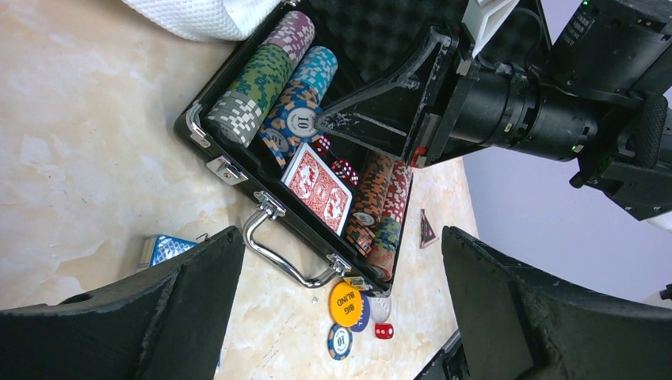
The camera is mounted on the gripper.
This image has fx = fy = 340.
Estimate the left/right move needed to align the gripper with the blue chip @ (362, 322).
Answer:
Right: 2.5 cm
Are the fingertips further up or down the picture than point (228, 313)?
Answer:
Up
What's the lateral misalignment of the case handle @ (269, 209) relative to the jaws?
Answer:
Left: 6.1 cm
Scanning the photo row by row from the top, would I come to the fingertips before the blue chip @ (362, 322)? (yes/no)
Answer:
Yes
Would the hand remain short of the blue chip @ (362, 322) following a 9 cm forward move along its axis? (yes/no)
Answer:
No
